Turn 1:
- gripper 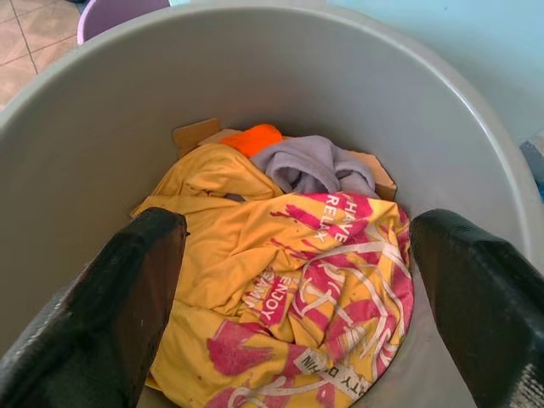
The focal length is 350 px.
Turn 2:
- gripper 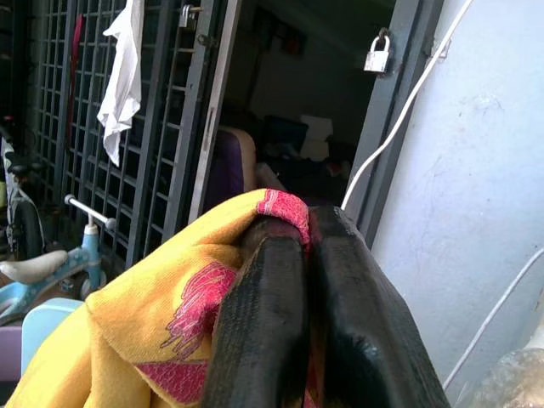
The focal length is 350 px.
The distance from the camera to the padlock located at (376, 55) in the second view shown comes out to 0.716 metres.
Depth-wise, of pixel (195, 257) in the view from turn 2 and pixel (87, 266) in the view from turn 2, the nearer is pixel (195, 257) in the view from turn 2.
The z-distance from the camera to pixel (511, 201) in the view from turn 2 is 0.654 metres.
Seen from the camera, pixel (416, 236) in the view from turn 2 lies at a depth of 0.768 metres.
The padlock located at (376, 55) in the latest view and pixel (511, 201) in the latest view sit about 0.387 metres from each other.
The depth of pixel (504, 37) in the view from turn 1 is 0.255 metres.
